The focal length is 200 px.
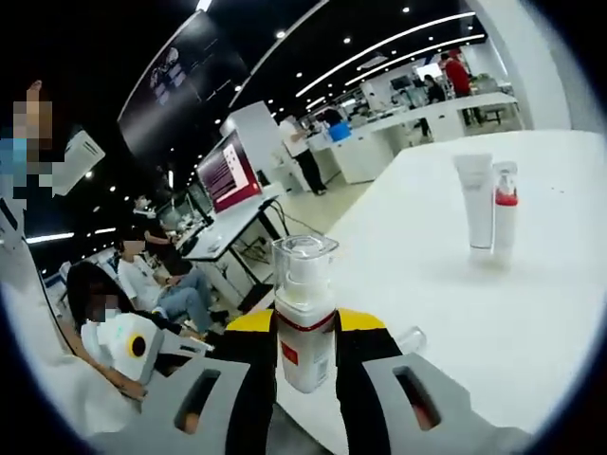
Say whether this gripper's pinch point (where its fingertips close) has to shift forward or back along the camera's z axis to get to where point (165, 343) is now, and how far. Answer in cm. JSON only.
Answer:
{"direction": "forward", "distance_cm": 2.9}

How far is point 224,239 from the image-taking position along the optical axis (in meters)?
0.500

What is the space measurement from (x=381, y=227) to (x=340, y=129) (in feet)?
9.354

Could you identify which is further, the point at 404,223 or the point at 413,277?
the point at 404,223

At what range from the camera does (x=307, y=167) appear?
356.0cm

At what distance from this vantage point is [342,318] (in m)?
0.092

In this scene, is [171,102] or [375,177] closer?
[171,102]

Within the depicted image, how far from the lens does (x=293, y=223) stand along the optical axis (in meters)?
2.288

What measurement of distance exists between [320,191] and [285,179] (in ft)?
4.678

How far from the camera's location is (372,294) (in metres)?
0.337

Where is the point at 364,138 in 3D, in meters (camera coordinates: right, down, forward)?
(0.836, -1.205, 2.569)

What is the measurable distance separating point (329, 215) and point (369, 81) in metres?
4.570

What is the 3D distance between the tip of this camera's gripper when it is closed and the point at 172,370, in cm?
21.8

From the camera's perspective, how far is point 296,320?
8.8cm

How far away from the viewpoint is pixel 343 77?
14.808ft

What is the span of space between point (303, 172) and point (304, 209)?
71.2cm

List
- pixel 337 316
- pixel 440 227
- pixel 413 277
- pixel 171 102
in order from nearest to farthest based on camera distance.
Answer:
1. pixel 337 316
2. pixel 413 277
3. pixel 440 227
4. pixel 171 102

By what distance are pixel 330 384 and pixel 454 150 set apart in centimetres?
92.0

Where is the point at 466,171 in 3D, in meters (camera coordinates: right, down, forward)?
(0.215, -0.071, 0.198)

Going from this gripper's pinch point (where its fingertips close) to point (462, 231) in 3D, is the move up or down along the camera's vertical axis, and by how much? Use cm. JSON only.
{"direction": "up", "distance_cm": 4.0}

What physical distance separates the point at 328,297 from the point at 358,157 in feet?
9.955

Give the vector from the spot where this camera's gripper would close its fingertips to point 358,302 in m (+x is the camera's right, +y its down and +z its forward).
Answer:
(0.086, 0.088, 0.210)

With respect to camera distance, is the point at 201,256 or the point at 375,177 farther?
the point at 375,177

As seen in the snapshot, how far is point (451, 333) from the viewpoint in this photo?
0.620 feet

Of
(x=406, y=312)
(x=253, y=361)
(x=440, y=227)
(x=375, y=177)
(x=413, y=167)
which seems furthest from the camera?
(x=375, y=177)

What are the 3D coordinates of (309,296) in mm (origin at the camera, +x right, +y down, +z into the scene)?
(2, 32, 87)

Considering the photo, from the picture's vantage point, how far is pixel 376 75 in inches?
169.09
